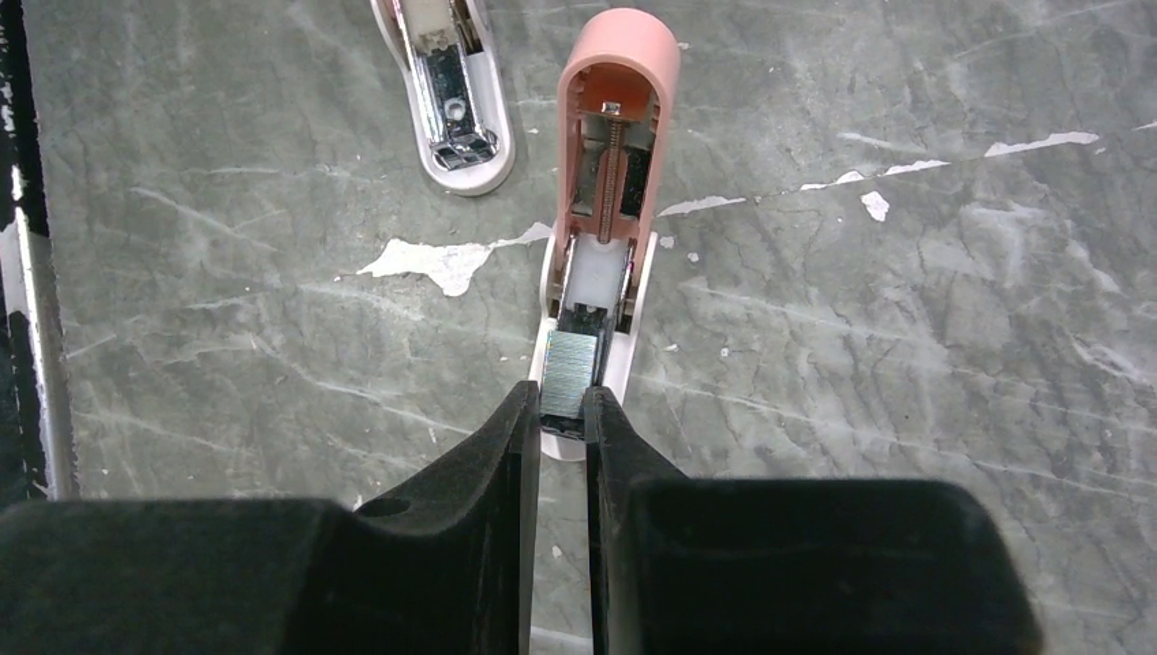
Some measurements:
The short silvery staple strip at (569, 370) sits 16 cm from the camera.
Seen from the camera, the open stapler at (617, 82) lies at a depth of 11 cm.
